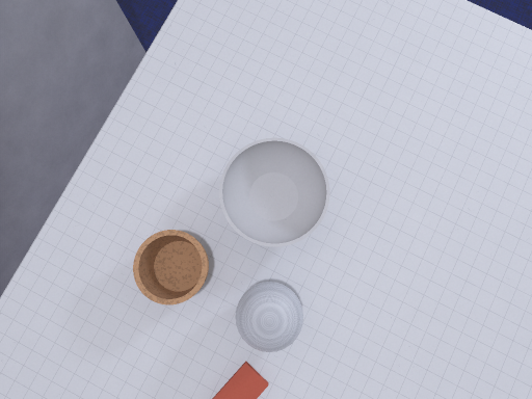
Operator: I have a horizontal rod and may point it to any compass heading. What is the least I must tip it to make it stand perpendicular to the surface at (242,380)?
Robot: 90 degrees.
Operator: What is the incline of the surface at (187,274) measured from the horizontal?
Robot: 0 degrees.
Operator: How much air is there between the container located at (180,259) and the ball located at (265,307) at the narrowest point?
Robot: 33 millimeters.
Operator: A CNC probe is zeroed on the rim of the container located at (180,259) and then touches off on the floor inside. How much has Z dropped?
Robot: 34 millimeters.
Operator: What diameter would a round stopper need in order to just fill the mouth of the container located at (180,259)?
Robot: 53 millimeters.
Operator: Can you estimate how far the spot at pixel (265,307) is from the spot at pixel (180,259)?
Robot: 101 millimeters.
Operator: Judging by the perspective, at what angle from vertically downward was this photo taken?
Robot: 8 degrees.
